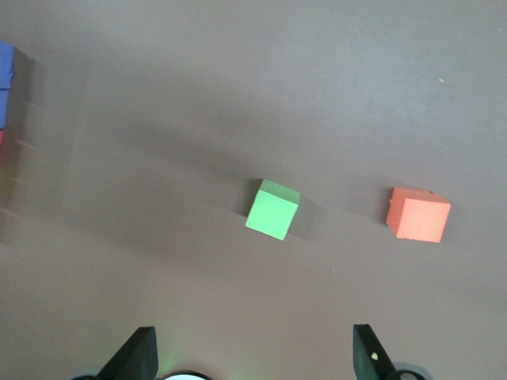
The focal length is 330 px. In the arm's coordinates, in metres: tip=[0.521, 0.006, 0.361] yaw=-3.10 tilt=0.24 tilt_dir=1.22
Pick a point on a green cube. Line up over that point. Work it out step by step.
Green cube: pixel (274, 207)
Spot straight below the gripper: (290, 167)
Gap right in the image ≈ -0.020 m
Gap up in the image ≈ -0.044 m
Image right, in the arm's axes = (cos(yaw), sin(yaw)) = (cos(-3.10), sin(-3.10)) = (-0.999, -0.042)
Image up, in the arm's axes = (-sin(yaw), cos(yaw)) = (0.042, -0.999)
Move = gap right × image right + gap up × image up = -0.020 × (-0.999, -0.042) + (-0.044) × (0.042, -0.999) = (0.018, 0.045) m
Target = tip + move = (0.521, 0.006) + (0.018, 0.045) = (0.539, 0.051) m
Length of the move = √(0.018² + 0.045²) = 0.048 m
Lined up already (within 0.02 m)? 0.048 ≥ 0.02, so no
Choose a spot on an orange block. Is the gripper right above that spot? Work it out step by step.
Orange block: pixel (418, 213)
Spot straight below the gripper: (290, 167)
Gap right in the image ≈ 0.177 m
Gap up in the image ≈ -0.049 m
Image right, in the arm's axes = (cos(yaw), sin(yaw)) = (cos(-3.10), sin(-3.10)) = (-0.999, -0.042)
Image up, in the arm's axes = (-sin(yaw), cos(yaw)) = (0.042, -0.999)
Move = gap right × image right + gap up × image up = 0.177 × (-0.999, -0.042) + (-0.049) × (0.042, -0.999) = (-0.179, 0.042) m
Target = tip + move = (0.521, 0.006) + (-0.179, 0.042) = (0.342, 0.048) m
Length of the move = √((-0.179)² + 0.042²) = 0.184 m
Lined up (within 0.02 m)? 0.184 ≥ 0.02, so no
